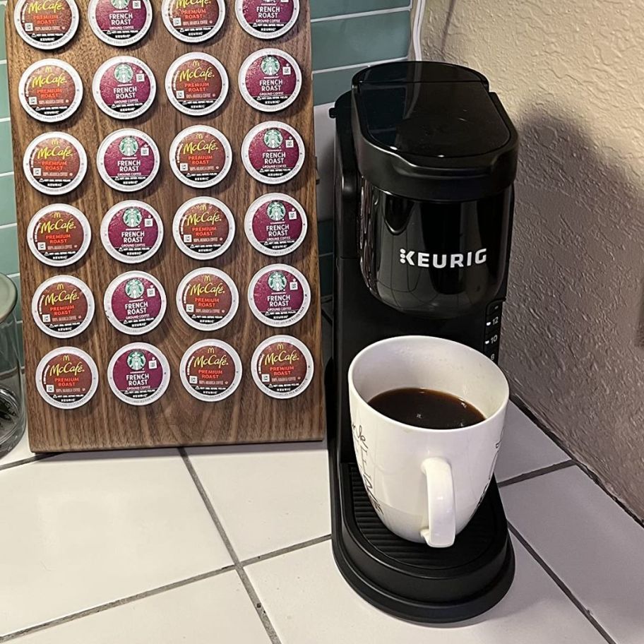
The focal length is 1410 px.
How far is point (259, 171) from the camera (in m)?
1.03
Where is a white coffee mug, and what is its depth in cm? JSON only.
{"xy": [423, 456], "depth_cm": 86.8}
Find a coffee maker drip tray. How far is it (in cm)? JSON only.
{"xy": [413, 562], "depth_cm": 92.5}
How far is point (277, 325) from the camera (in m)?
1.06
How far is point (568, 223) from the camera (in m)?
1.03
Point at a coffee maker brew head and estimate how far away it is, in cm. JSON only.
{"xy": [433, 187], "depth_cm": 81.5}
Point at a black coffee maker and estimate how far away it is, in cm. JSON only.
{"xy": [419, 287], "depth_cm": 84.3}
